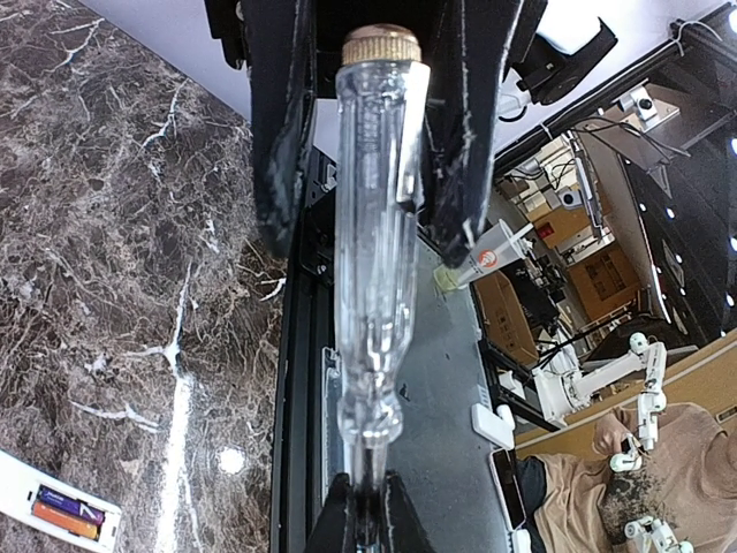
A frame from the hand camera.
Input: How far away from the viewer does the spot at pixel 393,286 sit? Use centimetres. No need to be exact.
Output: 7cm
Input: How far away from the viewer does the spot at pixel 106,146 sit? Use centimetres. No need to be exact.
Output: 34cm
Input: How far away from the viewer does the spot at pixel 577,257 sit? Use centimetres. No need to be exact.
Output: 454cm
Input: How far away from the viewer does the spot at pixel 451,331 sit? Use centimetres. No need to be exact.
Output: 75cm
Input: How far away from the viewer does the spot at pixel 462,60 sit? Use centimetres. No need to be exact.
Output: 6cm
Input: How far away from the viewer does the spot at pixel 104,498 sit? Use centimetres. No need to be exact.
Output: 20cm
